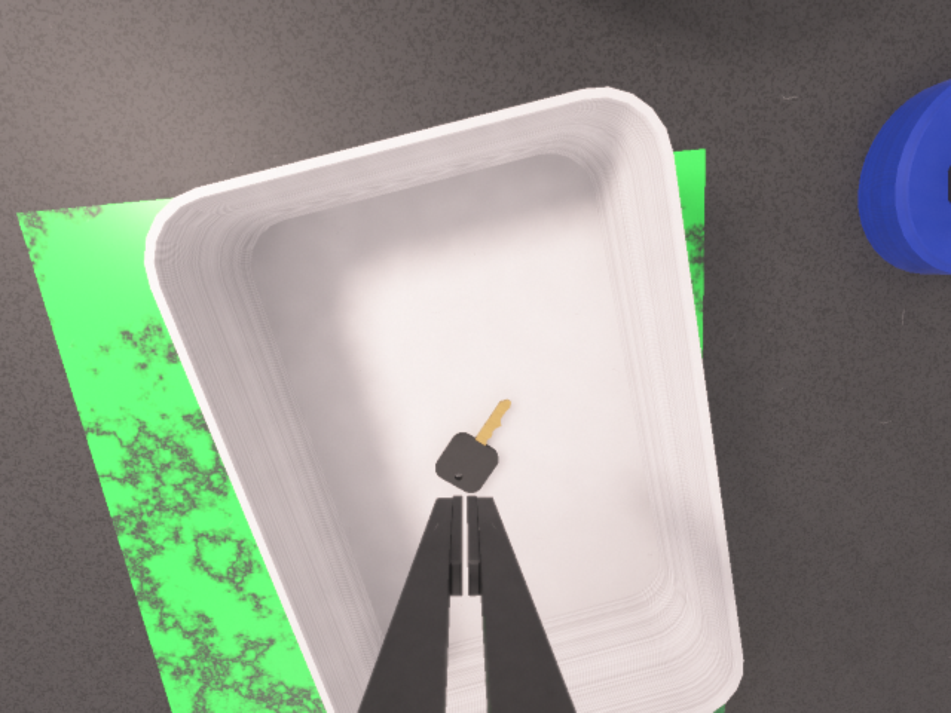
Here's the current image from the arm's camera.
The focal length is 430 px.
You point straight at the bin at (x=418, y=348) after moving 2.2cm to the left and 2.3cm up.
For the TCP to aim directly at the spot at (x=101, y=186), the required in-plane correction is 15.8cm to the left and 9.6cm up.
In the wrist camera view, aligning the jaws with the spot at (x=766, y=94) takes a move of 13.9cm to the right and 13.9cm up.
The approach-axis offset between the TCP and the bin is 10.8cm.
